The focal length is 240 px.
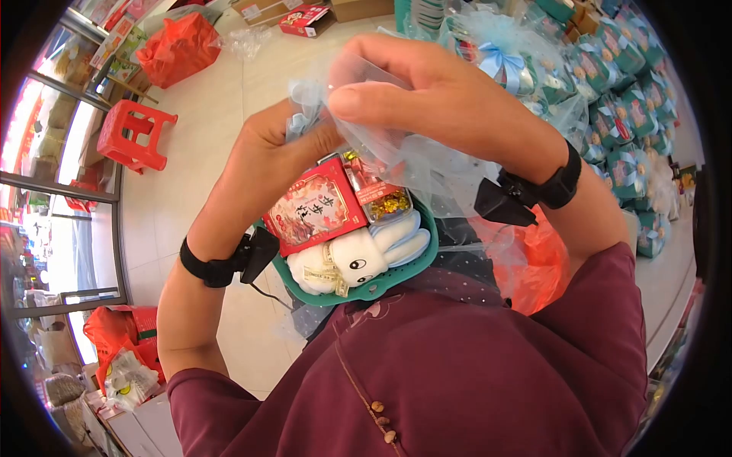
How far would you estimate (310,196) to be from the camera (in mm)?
306

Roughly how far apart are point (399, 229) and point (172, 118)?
1.466 meters

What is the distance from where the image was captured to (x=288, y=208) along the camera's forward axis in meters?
0.317

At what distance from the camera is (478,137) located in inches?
4.17

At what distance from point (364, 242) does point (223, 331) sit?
0.329m

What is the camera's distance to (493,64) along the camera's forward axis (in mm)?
335

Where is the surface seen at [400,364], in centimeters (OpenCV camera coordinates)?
(4.6, 12.9, 19.0)

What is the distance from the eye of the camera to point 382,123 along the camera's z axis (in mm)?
115

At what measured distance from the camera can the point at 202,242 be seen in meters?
0.172

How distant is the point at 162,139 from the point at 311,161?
143.3cm

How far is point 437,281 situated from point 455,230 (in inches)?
3.96

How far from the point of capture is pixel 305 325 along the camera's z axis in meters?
0.431

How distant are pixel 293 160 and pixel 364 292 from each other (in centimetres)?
22.3

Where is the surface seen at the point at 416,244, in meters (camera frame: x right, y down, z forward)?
(0.089, 0.024, 0.317)

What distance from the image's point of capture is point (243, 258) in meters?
0.221

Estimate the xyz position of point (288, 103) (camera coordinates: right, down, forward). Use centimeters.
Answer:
(-4.6, -8.9, 14.8)

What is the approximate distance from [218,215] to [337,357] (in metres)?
0.177

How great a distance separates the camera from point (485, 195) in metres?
0.173
